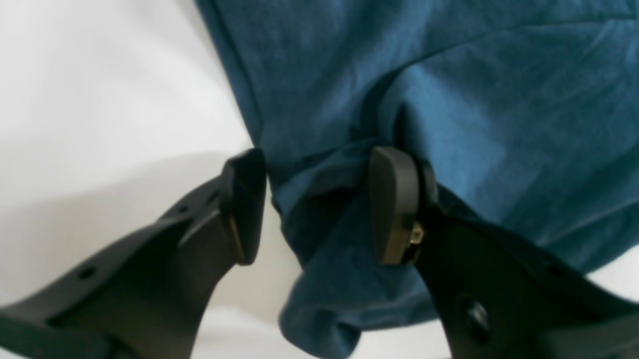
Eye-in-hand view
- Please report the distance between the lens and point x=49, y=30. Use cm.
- 13 cm
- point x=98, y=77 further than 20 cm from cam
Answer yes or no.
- No
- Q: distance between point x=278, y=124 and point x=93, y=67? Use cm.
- 11 cm
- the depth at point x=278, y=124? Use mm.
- 120 mm
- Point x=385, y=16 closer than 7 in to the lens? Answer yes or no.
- Yes
